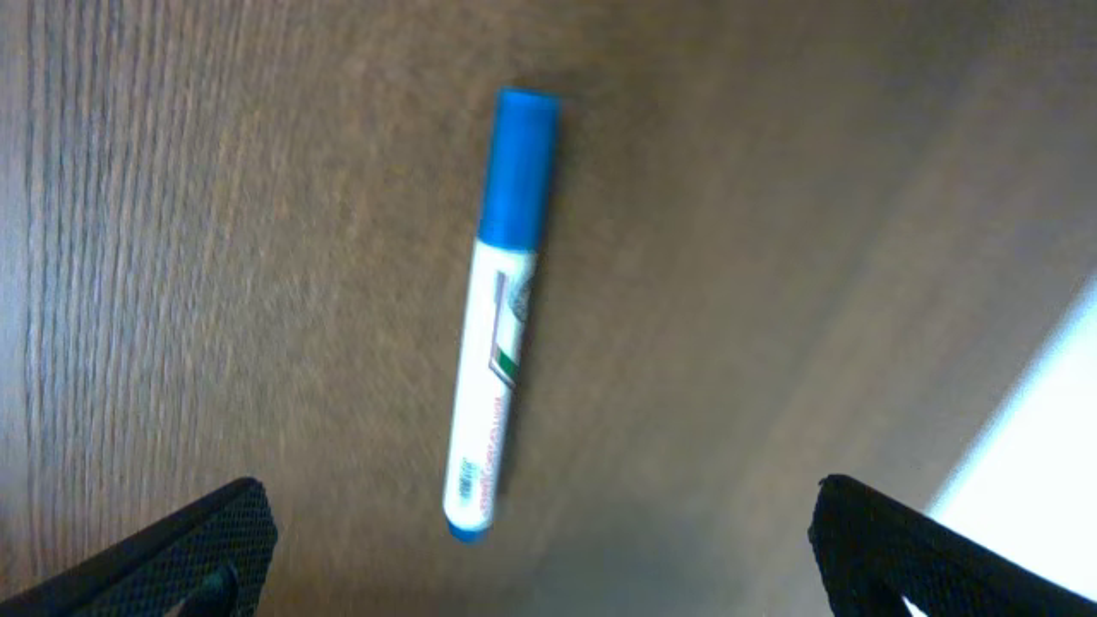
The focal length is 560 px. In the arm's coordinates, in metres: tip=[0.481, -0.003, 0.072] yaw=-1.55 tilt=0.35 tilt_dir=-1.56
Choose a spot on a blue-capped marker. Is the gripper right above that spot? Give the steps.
Blue-capped marker: at (527, 113)
Where the gripper would land: (457, 317)
Gap right in the image ≈ 0.019 m
Gap up in the image ≈ 0.055 m
Image right, in the arm's axes = (cos(yaw), sin(yaw)) = (cos(-1.55), sin(-1.55)) = (0.021, -1.000)
Image up, in the arm's axes = (-sin(yaw), cos(yaw)) = (1.000, 0.021)
Move = gap right × image right + gap up × image up = 0.019 × (0.021, -1.000) + 0.055 × (1.000, 0.021) = (0.055, -0.018) m
New position = tip + move = (0.481, -0.003) + (0.055, -0.018) = (0.536, -0.021) m
Length of the move = √(0.055² + (-0.018)²) = 0.058 m
Lined up (within 0.02 m)? 0.058 ≥ 0.02, so no
